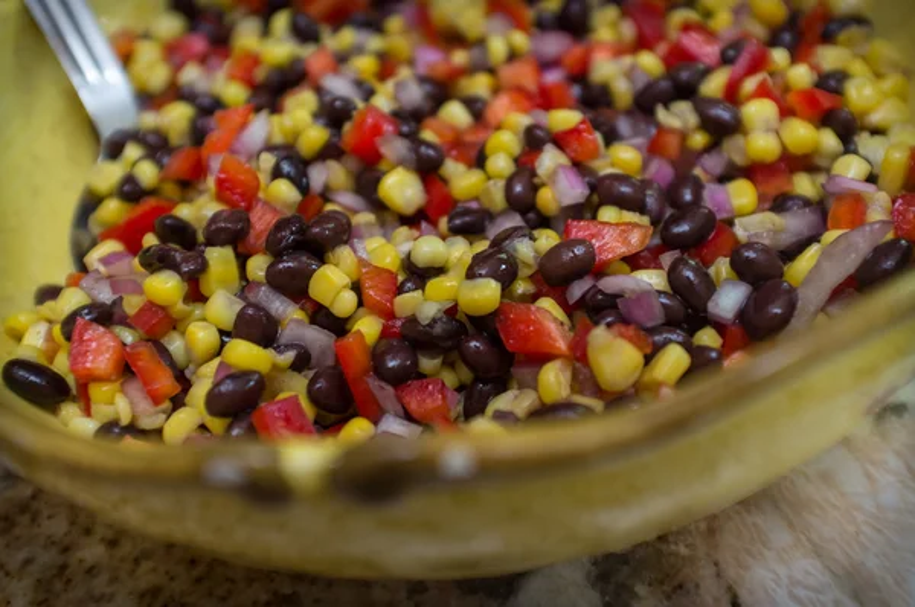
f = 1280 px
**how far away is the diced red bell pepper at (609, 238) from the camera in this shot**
Roughly 0.250 metres

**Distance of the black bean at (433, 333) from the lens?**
Roughly 0.234 metres

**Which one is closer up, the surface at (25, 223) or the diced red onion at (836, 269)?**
The diced red onion at (836, 269)

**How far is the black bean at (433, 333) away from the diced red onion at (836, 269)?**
Roughly 0.073 metres

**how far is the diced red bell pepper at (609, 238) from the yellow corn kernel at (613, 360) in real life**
Roughly 0.039 metres

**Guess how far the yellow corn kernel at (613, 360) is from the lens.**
Roughly 0.218 metres

